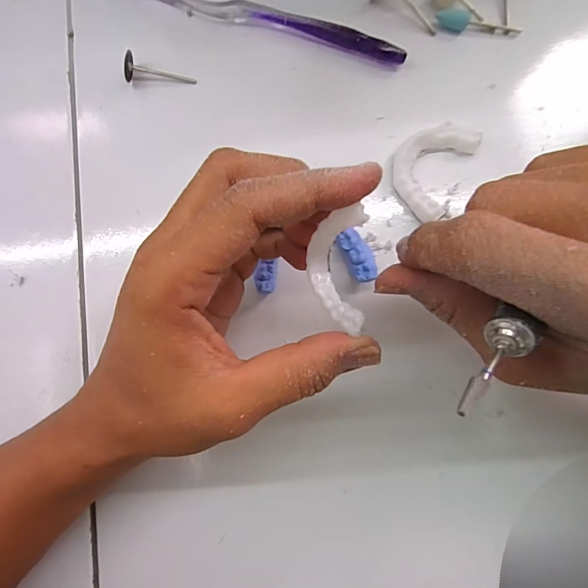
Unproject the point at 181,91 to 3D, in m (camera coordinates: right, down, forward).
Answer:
(-0.074, -0.132, 0.245)

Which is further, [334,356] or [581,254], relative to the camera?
[334,356]

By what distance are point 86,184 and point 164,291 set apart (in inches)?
6.07

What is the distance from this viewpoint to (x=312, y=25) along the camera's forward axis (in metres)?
0.240

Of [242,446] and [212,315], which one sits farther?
[242,446]

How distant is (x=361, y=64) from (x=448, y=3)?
0.203 ft

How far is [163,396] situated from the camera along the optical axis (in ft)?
0.479

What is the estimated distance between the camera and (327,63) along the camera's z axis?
24.6cm

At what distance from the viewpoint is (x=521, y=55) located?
9.67 inches

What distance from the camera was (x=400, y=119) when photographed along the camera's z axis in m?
0.243

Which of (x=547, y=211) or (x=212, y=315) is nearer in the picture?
(x=547, y=211)

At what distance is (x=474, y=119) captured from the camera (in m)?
0.241

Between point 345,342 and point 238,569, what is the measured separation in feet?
0.558

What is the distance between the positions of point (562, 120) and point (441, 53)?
8.1cm

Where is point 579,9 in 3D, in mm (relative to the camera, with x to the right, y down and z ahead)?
(171, -172, 249)

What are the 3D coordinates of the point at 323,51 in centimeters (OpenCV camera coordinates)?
(1.8, -15.3, 24.6)

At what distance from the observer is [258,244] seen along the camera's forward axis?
0.188 meters

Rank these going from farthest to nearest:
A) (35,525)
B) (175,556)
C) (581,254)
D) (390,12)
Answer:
(390,12) > (175,556) > (35,525) > (581,254)

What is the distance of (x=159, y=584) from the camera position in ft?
0.728

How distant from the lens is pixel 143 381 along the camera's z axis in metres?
0.147

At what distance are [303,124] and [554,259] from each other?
17.8 centimetres

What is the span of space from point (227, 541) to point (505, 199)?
0.233 meters

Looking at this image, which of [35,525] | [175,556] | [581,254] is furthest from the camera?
[175,556]
